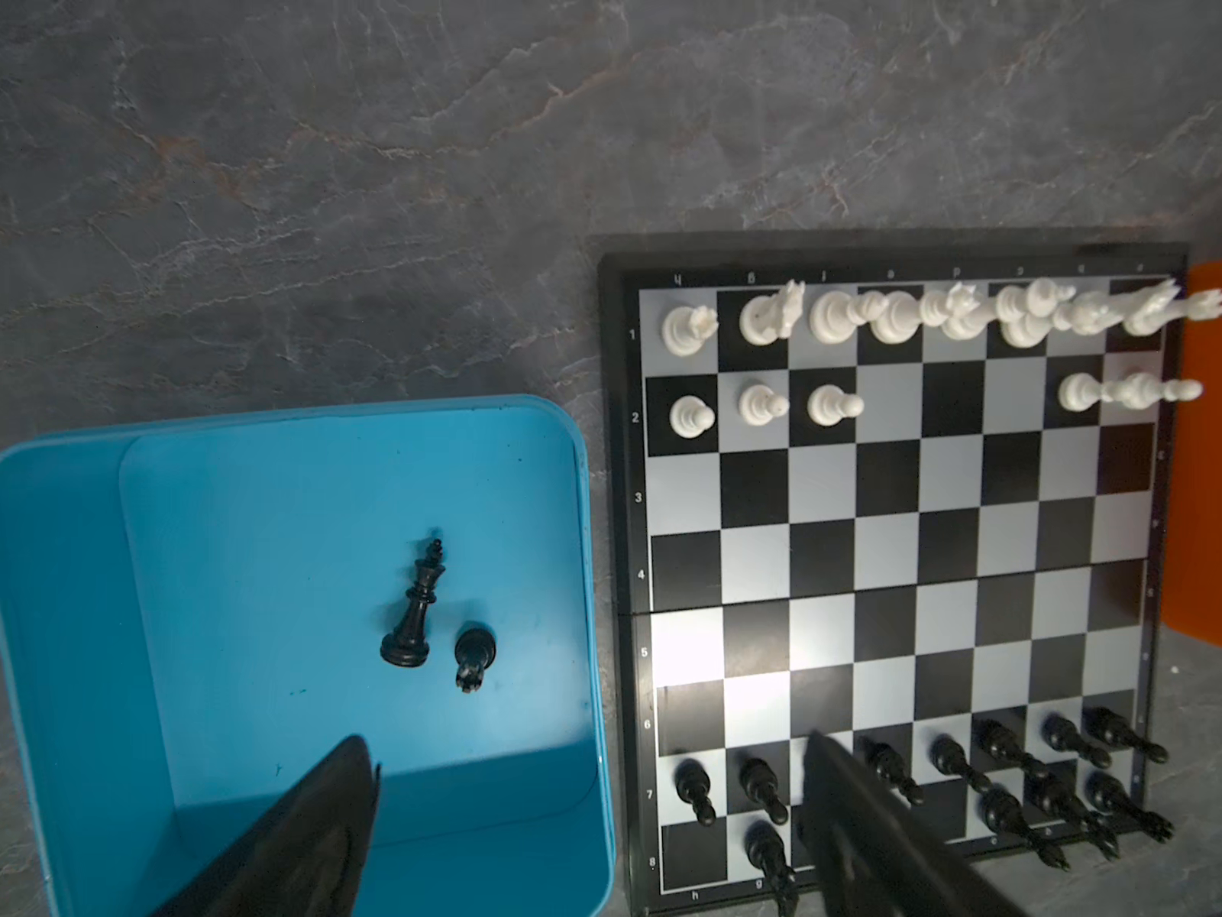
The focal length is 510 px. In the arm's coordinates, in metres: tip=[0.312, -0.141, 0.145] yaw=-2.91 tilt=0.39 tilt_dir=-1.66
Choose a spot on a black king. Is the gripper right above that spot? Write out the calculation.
Black king: at (418, 604)
Spot straight below the gripper: (546, 558)
Gap right in the picture ≈ -0.054 m
Gap up in the picture ≈ -0.014 m
Picture right, in the arm's axes = (cos(yaw), sin(yaw)) = (cos(-2.91), sin(-2.91)) = (-0.973, -0.230)
Picture up, in the arm's axes = (-sin(yaw), cos(yaw)) = (0.230, -0.973)
Move = gap right × picture right + gap up × picture up = -0.054 × (-0.973, -0.230) + (-0.014) × (0.230, -0.973) = (0.049, 0.026) m
New position = tip + move = (0.312, -0.141) + (0.049, 0.026) = (0.361, -0.115) m
Distance to move = √(0.049² + 0.026²) = 0.055 m
Lined up (within 0.02 m)? 0.055 ≥ 0.02, so no
